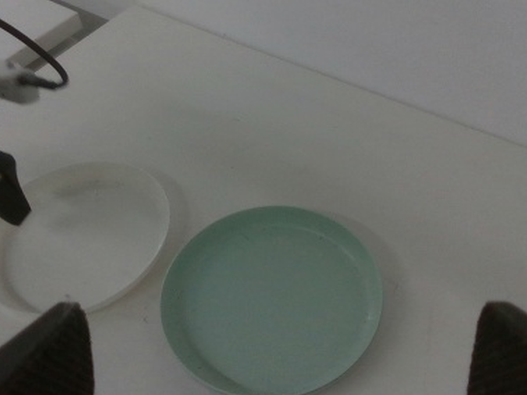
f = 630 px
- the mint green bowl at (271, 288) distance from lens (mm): 548
